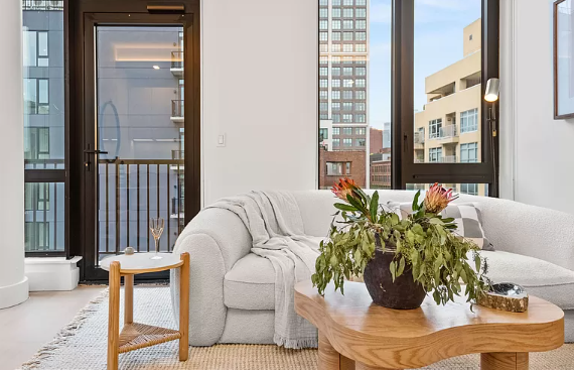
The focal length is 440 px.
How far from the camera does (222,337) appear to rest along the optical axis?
2.13 metres

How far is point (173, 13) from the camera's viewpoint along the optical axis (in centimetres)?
330

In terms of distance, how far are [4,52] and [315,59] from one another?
2.18 m

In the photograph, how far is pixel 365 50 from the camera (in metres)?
3.58

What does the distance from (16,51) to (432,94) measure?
3.10 metres

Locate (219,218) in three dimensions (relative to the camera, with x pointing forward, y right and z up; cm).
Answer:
(234, -38, -18)

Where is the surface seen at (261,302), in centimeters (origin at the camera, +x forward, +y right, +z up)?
(212, -13, -57)

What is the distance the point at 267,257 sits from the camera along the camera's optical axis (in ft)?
7.49

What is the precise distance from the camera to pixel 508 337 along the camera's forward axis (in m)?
1.38

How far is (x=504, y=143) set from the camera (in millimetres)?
3614

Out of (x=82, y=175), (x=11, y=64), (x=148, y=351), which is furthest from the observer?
(x=82, y=175)

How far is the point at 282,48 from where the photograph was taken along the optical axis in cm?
336

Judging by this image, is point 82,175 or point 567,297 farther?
point 82,175

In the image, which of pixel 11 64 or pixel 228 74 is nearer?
pixel 11 64

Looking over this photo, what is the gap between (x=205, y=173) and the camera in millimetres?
3300

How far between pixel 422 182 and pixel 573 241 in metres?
1.36

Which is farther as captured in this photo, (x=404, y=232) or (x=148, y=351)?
(x=148, y=351)

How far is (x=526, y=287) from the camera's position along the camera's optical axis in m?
2.19

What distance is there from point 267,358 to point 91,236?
1.99 m

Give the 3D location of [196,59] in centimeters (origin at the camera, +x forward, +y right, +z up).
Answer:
(336, -72, 98)

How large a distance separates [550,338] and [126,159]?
9.57ft

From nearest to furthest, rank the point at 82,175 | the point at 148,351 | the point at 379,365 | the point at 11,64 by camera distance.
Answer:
the point at 379,365, the point at 148,351, the point at 11,64, the point at 82,175

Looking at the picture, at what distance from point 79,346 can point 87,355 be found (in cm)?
13
